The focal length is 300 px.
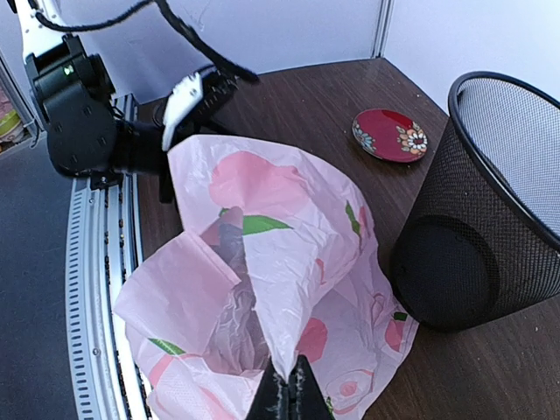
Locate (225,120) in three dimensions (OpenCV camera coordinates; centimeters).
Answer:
(-12.3, -18.2, 59.2)

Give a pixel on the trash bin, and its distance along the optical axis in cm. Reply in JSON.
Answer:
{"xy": [499, 201], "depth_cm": 16.5}

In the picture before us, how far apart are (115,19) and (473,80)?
0.703 m

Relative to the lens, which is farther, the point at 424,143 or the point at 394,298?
the point at 424,143

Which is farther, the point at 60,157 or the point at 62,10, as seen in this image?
the point at 62,10

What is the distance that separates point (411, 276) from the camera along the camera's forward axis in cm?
35.3

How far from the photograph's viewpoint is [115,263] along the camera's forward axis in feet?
1.333

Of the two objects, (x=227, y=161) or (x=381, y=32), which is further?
(x=381, y=32)

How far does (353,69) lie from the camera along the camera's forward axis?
721 millimetres

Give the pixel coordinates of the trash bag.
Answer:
(263, 254)

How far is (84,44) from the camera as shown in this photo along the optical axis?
1.701ft

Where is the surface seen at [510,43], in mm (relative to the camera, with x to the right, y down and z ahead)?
(441, -320, 398)

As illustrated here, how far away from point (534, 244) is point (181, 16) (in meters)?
0.745

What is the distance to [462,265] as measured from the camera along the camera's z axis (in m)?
0.246

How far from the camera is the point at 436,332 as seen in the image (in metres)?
0.350

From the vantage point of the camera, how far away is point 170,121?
25.6cm

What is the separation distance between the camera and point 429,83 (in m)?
0.661

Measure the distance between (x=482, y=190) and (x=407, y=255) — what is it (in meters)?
0.190

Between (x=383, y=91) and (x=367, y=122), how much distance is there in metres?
0.160
